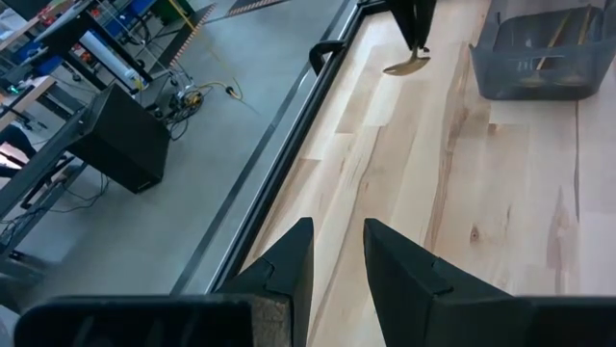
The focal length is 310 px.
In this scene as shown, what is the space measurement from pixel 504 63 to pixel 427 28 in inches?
5.71

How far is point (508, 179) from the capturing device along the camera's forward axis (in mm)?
339

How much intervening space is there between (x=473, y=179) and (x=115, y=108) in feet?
8.09

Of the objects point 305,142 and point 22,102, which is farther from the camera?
point 22,102

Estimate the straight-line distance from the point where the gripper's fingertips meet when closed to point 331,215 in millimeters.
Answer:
308

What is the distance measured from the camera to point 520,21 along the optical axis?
0.45 meters

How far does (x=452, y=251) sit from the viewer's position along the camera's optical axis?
0.32 meters

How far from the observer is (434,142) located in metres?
0.41

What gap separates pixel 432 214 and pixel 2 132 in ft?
9.22

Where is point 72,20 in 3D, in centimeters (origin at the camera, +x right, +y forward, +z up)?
(-195.3, 253.0, 127.5)

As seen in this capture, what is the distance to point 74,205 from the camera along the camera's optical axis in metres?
2.66

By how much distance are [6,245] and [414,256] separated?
321.5 cm

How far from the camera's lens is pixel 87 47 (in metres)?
3.02

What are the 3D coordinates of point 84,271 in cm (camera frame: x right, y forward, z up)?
(-151.9, 206.8, -63.6)

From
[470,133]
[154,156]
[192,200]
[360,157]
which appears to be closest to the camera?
[470,133]

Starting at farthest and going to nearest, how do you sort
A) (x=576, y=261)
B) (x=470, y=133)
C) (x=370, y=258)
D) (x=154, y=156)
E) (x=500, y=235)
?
(x=154, y=156) > (x=470, y=133) > (x=500, y=235) > (x=576, y=261) > (x=370, y=258)

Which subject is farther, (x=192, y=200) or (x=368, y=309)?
(x=192, y=200)

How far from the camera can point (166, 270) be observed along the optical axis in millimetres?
1738

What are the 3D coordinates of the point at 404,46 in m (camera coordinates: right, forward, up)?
(0.168, 0.555, 0.231)

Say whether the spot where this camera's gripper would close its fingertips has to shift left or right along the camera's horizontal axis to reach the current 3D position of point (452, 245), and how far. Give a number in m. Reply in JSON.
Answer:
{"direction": "right", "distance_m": 0.139}

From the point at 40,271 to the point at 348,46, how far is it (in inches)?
111.84

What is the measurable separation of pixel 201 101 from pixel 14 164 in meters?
1.45

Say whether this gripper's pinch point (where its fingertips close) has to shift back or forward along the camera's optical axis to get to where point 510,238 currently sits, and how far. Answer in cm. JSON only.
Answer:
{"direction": "forward", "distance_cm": 19.5}

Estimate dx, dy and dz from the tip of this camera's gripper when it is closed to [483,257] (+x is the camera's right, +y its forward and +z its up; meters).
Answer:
(0.161, 0.196, -0.061)

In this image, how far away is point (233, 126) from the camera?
2322 millimetres

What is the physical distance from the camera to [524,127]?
0.37 metres

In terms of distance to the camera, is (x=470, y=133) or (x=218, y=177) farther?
(x=218, y=177)
